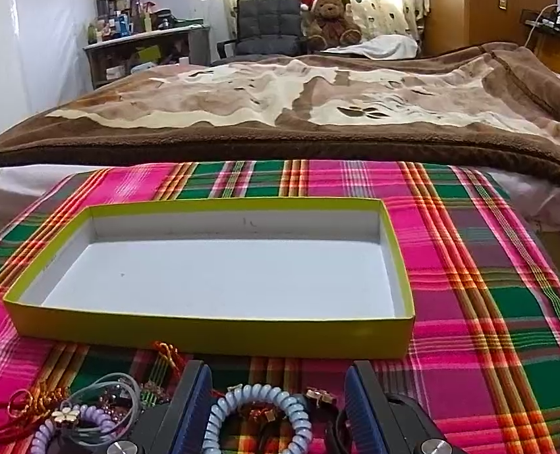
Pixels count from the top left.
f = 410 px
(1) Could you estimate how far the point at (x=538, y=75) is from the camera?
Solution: 113.3 cm.
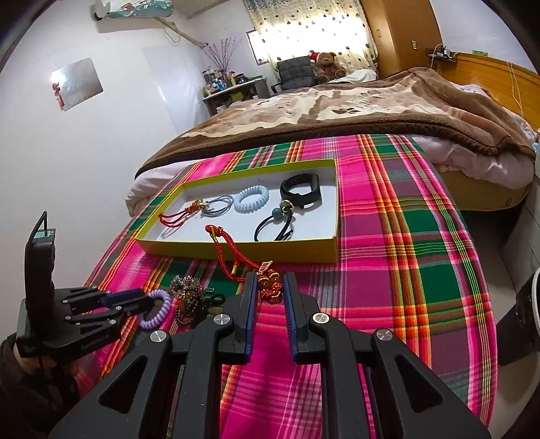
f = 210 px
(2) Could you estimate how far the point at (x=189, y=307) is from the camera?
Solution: 16.8 cm.
